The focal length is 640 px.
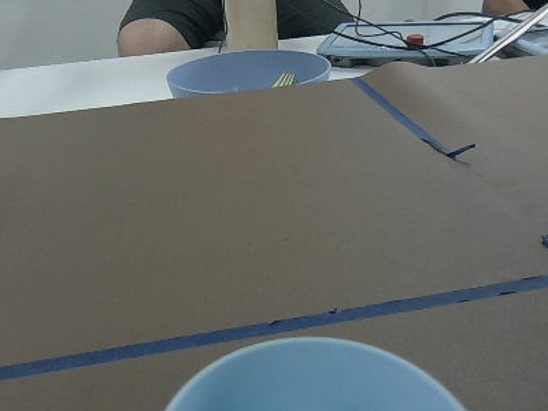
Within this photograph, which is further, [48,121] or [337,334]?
[48,121]

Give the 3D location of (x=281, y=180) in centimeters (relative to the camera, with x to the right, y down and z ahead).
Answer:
(0.5, -1.8, 46.5)

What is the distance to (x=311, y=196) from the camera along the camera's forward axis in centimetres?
43.7

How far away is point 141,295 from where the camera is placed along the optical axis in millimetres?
343

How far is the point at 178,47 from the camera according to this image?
1.336 m

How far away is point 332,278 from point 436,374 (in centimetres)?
8.7

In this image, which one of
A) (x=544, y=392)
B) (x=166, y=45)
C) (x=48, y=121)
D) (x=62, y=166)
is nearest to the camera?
(x=544, y=392)

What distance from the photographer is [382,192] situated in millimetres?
437

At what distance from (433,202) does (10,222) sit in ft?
0.934

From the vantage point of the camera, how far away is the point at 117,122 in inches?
23.74

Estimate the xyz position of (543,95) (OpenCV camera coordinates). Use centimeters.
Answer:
(25.1, -10.3, 59.7)

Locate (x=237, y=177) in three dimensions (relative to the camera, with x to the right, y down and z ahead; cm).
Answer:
(-2.7, -2.1, 47.3)

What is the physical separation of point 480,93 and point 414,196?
0.773 ft

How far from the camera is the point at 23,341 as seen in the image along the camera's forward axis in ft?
1.030

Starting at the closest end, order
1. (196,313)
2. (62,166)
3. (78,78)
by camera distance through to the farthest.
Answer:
(196,313), (62,166), (78,78)

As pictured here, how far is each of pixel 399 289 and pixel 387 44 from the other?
83.8cm

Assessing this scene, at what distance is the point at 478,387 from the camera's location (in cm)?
26.7

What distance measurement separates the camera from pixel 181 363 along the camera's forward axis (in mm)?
292

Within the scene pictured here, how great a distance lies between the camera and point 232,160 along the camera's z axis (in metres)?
0.503

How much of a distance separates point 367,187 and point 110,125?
27.6 cm

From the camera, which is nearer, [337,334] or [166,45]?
[337,334]

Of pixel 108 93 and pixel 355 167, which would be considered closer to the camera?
pixel 355 167

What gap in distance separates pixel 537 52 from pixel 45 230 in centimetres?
86.9
